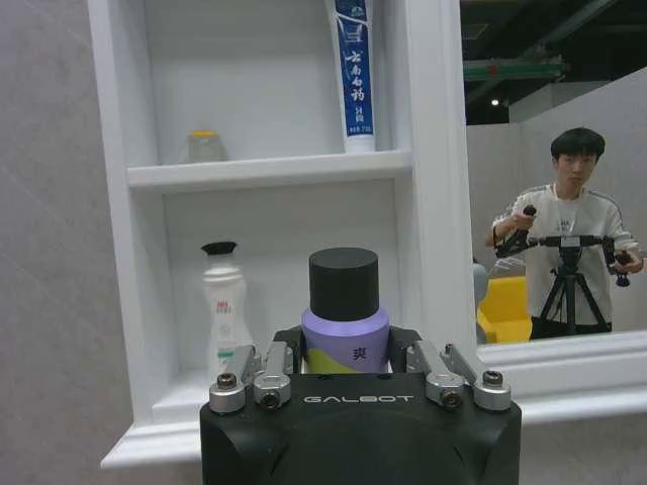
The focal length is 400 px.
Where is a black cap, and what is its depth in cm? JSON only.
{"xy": [225, 247], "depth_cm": 38.7}
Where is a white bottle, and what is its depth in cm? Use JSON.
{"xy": [225, 288], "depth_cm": 38.3}
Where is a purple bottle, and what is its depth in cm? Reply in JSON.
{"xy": [345, 323], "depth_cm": 18.7}
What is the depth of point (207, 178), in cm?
36.0
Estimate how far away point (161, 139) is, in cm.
44.3
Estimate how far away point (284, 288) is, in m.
0.466
